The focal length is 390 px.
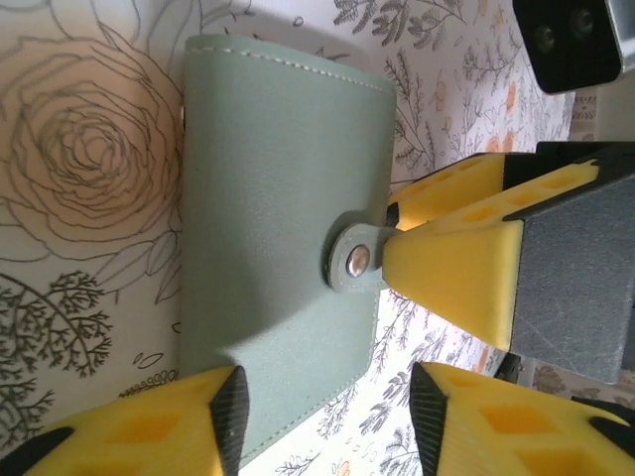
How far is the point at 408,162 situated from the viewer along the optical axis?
175 millimetres

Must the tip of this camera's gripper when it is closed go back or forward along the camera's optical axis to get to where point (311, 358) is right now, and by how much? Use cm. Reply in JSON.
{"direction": "forward", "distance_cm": 2.2}

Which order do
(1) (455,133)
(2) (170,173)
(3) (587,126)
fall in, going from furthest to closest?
(3) (587,126), (1) (455,133), (2) (170,173)

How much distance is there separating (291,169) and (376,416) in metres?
0.161

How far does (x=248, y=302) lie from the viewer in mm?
92

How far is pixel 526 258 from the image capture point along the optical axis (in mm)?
94

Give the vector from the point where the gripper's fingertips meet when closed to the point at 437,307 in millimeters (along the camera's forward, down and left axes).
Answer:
(15, -15, -31)

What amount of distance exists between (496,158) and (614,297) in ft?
0.233

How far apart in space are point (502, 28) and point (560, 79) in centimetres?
12.5

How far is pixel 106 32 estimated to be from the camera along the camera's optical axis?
7.2 centimetres

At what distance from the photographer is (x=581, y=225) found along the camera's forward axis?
3.65 inches

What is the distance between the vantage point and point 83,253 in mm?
76

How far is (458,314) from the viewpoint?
10.5 cm

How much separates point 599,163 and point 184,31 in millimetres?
112

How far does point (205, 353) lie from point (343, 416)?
0.104 metres

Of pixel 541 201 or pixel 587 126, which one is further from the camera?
pixel 587 126

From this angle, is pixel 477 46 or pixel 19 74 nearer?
pixel 19 74

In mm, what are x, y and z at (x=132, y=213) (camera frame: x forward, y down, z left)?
(82, -5, 40)

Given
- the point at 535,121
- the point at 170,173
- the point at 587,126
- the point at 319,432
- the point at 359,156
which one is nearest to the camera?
the point at 170,173

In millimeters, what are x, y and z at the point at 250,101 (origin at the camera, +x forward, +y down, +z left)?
(81, -29, 15)

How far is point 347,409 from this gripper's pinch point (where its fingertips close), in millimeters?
93

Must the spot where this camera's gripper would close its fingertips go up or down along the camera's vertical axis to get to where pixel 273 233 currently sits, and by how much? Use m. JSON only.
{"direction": "up", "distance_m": 0.036}

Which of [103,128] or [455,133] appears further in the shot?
[455,133]

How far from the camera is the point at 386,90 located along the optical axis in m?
0.116

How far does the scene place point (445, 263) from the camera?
0.104 meters

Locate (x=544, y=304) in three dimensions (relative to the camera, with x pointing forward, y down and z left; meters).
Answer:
(0.098, 0.017, -0.057)

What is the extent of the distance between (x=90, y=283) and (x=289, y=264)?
0.044 metres
